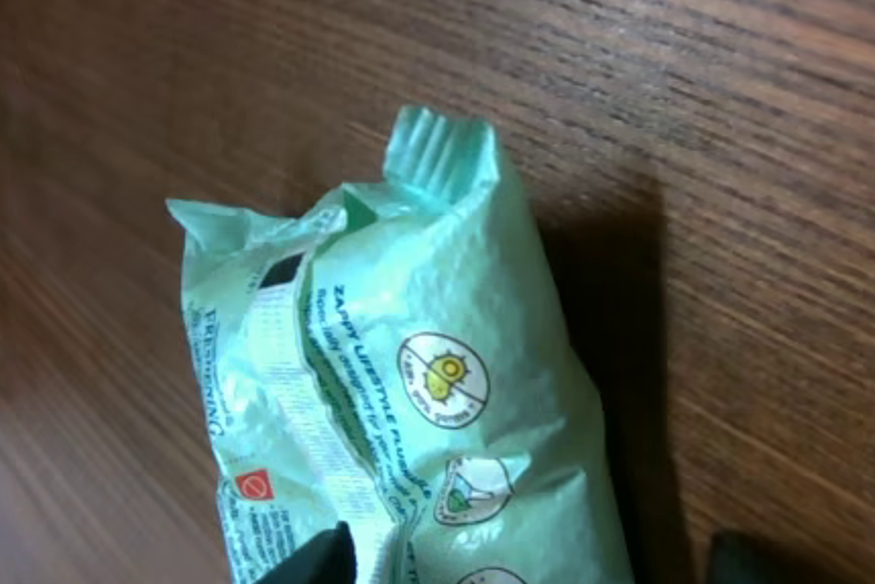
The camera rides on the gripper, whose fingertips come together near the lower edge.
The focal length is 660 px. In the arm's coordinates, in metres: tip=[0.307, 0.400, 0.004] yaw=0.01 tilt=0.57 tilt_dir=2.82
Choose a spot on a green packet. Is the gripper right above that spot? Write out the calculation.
Green packet: at (403, 401)
Spot straight below the gripper: (529, 561)
Offset right in the picture ≈ -0.009 m
Offset up in the picture ≈ 0.028 m
Picture right, in the arm's axes = (cos(yaw), sin(yaw)) = (cos(0.01), sin(0.01)) = (1.000, 0.010)
Picture up, in the arm's axes = (-sin(yaw), cos(yaw)) = (-0.010, 1.000)
Move = offset right × picture right + offset up × picture up = -0.009 × (1.000, 0.010) + 0.028 × (-0.010, 1.000) = (-0.009, 0.028) m
New position = tip + move = (0.307, 0.400) + (-0.009, 0.028) = (0.298, 0.428) m
Length of the move = √((-0.009)² + 0.028²) = 0.029 m
Lined up (within 0.02 m)? 0.029 ≥ 0.02, so no
